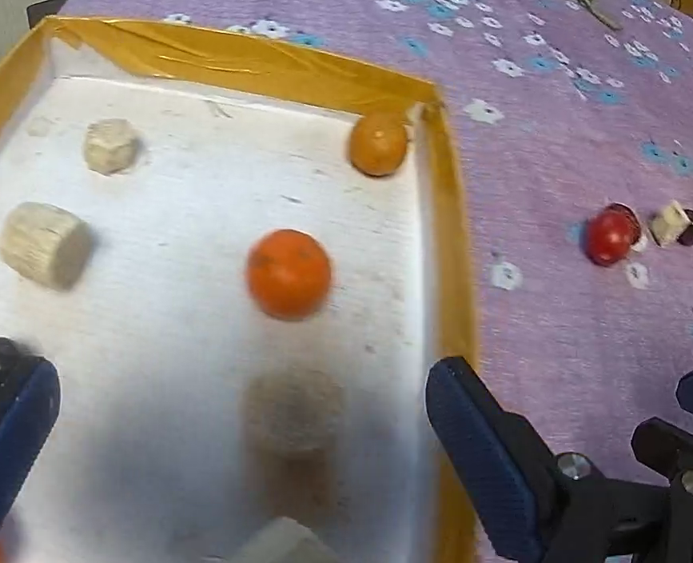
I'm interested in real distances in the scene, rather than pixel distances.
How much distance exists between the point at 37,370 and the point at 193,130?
0.18 meters

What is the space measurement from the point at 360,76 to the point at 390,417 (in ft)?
0.57

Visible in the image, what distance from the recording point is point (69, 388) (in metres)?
0.16

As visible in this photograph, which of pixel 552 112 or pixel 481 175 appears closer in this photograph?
pixel 481 175

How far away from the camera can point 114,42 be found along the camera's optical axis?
224 mm

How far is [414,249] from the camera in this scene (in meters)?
0.24

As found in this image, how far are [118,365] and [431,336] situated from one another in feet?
0.42

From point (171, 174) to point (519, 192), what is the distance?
19.8 centimetres

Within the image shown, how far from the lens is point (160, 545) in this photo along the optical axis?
14.5 cm

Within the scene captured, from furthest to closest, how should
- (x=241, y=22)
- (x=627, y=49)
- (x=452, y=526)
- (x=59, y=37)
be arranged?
(x=627, y=49), (x=241, y=22), (x=59, y=37), (x=452, y=526)

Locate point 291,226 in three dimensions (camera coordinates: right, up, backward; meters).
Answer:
(-0.026, 0.025, -0.227)

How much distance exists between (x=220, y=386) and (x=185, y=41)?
0.18 meters

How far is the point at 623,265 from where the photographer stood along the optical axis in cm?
27.0

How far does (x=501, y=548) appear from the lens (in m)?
0.08

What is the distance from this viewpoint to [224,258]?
0.21 m

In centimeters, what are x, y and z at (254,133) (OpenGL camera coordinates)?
(-4.8, 7.8, -25.0)

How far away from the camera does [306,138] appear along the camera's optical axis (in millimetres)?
257

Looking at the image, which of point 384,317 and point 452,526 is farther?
point 384,317

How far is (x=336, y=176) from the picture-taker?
0.820ft

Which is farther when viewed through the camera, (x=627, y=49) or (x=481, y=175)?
(x=627, y=49)

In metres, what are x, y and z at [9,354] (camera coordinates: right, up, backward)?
(-0.117, -0.030, -0.143)

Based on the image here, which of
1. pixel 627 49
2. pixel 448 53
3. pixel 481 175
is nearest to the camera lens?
pixel 481 175
